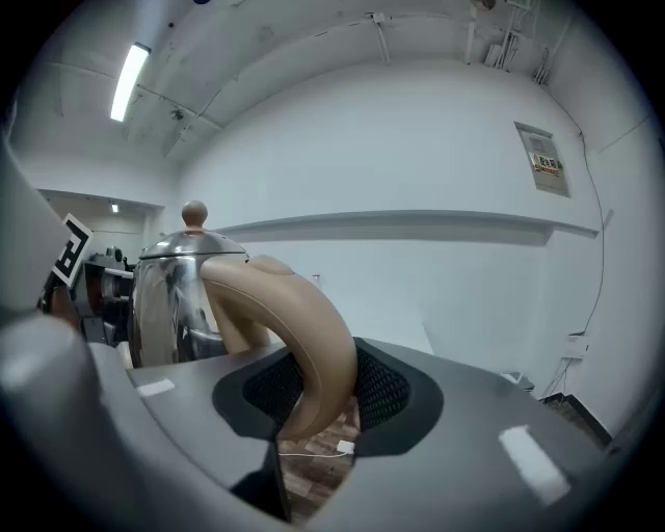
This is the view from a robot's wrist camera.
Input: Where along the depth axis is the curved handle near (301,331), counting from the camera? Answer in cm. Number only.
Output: 7.8
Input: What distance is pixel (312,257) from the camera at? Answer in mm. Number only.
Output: 1230
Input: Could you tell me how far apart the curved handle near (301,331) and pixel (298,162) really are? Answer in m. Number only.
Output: 1.332
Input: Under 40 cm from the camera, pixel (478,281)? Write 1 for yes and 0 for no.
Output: 0
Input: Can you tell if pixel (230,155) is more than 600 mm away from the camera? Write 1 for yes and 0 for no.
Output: 1
